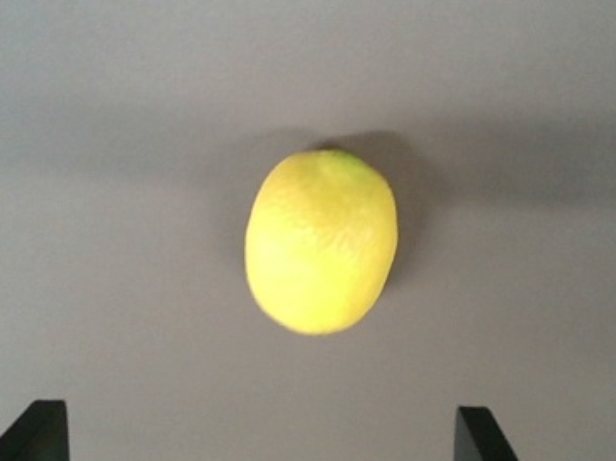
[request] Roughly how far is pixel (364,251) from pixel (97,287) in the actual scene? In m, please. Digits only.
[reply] 0.170
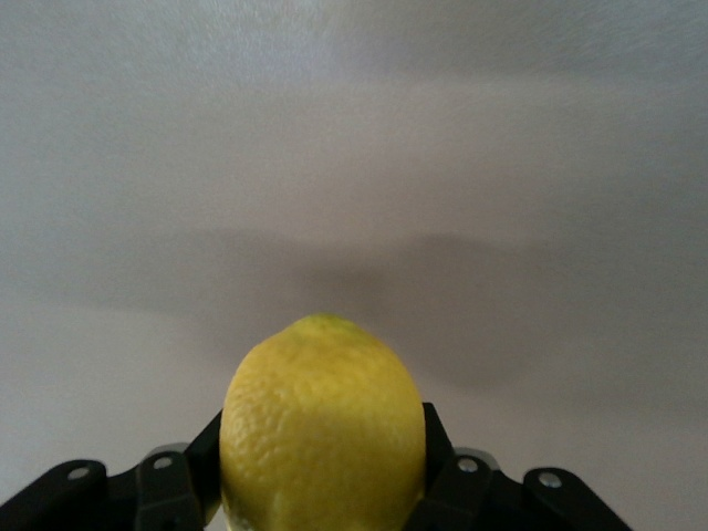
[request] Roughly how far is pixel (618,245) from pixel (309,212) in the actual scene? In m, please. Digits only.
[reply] 0.133
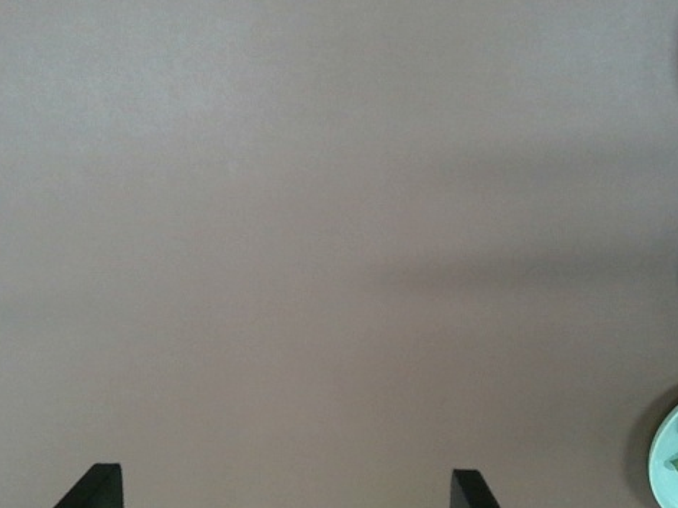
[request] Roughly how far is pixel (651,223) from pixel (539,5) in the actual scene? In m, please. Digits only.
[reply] 0.235
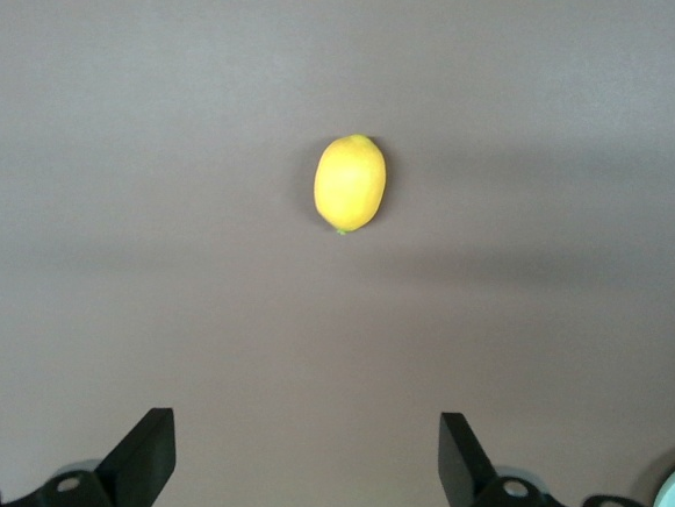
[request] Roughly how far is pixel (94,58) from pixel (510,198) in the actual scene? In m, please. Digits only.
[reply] 0.414
